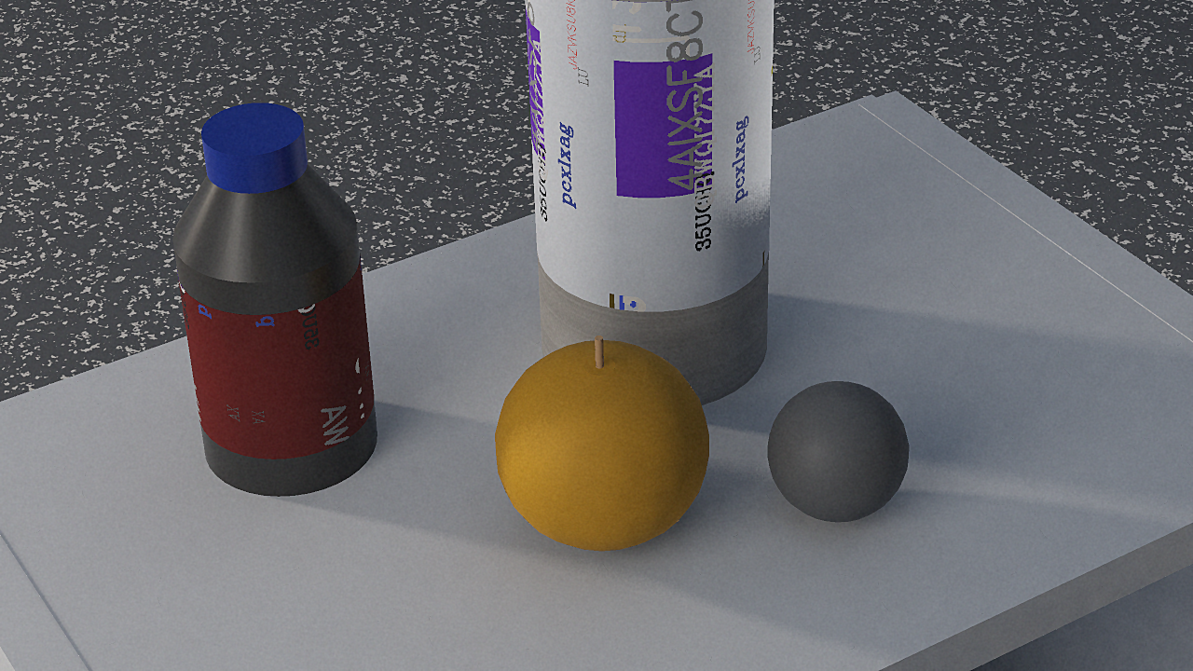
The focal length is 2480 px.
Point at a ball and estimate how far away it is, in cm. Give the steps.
Pixel: (838, 451)
Edge pixels: (768, 451), (908, 451)
Apparent size = 908 − 768 = 140 px
Actual size ≈ 4.2 cm
Distance = focal length × actual size / apparent size = 2480 × 4.2 / 140 = 74.4 cm
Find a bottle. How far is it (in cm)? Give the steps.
Pixel: (274, 310)
Edge pixels: (247, 103), (301, 494)
Apparent size = √((301 − 247)² + (494 − 103)²) = 395 px
Actual size ≈ 12.5 cm
Distance = focal length × actual size / apparent size = 2480 × 12.5 / 395 = 78.5 cm
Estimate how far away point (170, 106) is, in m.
2.190
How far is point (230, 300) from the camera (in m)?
0.733
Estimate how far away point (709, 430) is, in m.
0.797
